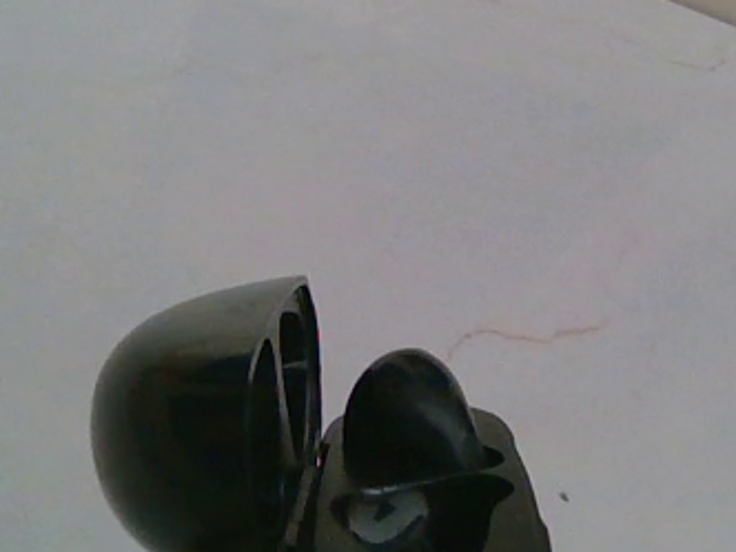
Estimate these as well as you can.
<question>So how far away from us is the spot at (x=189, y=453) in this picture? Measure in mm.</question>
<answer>63</answer>
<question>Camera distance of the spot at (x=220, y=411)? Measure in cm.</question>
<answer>6.3</answer>
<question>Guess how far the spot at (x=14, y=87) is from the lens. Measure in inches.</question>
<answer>12.3</answer>
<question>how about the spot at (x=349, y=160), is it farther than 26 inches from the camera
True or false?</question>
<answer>False</answer>
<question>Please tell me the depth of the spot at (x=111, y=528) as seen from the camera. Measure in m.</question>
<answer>0.240</answer>
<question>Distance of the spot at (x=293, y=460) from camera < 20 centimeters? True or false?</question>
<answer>True</answer>
